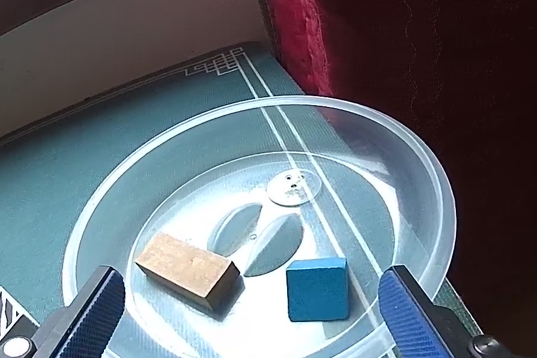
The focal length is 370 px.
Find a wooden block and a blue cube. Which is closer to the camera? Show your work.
Wooden block: pixel (186, 270), depth: about 19.9 cm
Blue cube: pixel (316, 290), depth: about 17.2 cm
Compare the depths: 17.2 < 19.9
Closer: blue cube
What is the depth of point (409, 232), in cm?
19.4
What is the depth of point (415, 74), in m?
0.277
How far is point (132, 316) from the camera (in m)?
0.197
